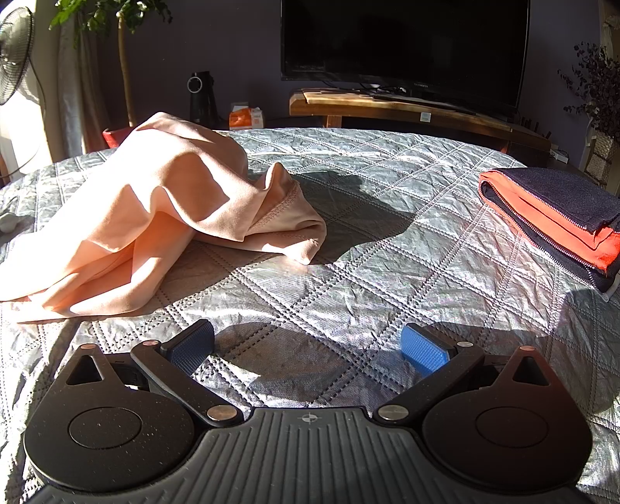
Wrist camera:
Tell me how far into the scene the spot at x=538, y=348 sits, measured from the camera. Answer in mm. Answer in a sentence.

The photo places the spot at x=538, y=348 at a depth of 137 millimetres.

whats closer to the camera the spot at x=414, y=36 or the spot at x=93, y=164
Answer in a sentence.

In the depth comparison of the spot at x=414, y=36 and the spot at x=93, y=164, the closer one is the spot at x=93, y=164.

Of the two, the spot at x=178, y=96 and the spot at x=201, y=142, which one is farther back? Answer in a sentence.

Of the spot at x=178, y=96 and the spot at x=201, y=142, the one with the larger depth is the spot at x=178, y=96.

